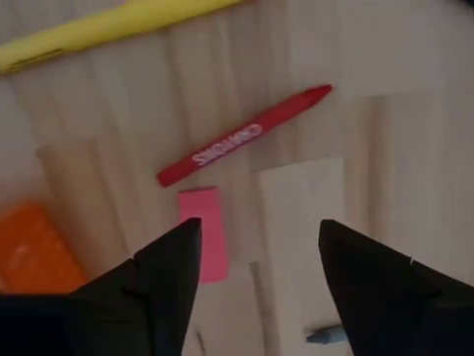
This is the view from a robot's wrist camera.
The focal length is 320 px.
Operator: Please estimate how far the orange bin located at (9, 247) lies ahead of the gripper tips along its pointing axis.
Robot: 0.011 m
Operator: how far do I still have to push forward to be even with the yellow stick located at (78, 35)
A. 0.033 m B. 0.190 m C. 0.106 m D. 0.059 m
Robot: A
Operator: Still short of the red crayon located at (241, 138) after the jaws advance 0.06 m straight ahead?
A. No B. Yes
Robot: A
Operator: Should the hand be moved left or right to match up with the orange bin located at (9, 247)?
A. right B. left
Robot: B
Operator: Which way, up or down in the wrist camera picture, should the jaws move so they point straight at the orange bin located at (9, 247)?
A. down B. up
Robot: A
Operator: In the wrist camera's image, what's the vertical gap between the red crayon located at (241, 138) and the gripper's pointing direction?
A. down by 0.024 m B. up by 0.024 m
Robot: B
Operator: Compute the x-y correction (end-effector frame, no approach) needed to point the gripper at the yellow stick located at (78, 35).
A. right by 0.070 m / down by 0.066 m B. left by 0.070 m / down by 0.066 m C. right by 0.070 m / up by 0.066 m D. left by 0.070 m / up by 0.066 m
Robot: D
